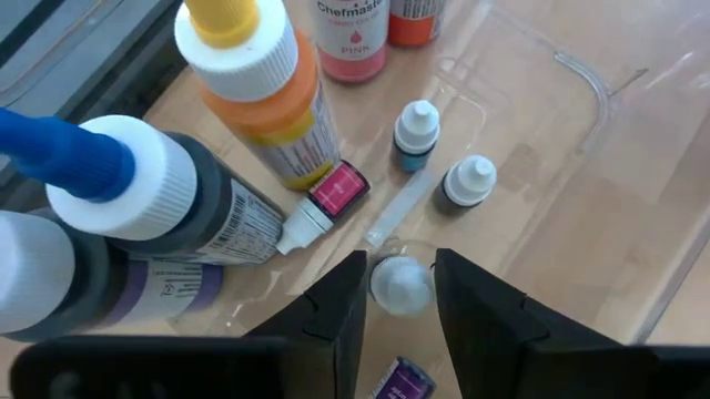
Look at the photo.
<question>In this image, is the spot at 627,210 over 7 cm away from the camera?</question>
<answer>Yes.</answer>
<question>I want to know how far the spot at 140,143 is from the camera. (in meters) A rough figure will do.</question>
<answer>0.08</answer>
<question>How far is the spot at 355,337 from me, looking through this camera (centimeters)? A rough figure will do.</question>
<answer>8</answer>
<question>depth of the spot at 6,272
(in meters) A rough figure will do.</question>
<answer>0.07</answer>
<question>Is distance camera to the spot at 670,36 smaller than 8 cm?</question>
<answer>No.</answer>
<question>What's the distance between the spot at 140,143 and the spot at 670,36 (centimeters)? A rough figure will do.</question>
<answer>26</answer>
